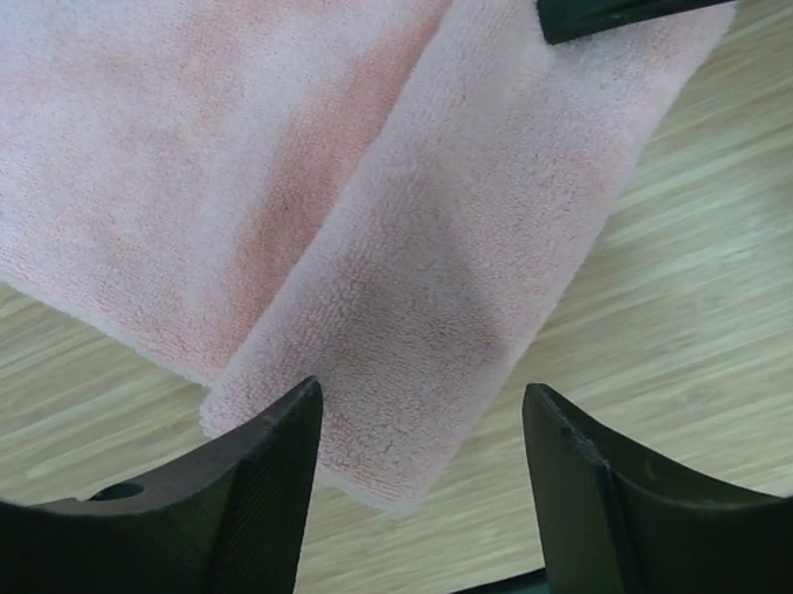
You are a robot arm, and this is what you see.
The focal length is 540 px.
Query: Check: the towel at (358,195) lies to the left of the end effector? Return a boolean.
Result: True
Query: I need the approach-axis distance from the fingertips to the towel at (358,195).
Result: Approximately 2.3 inches.
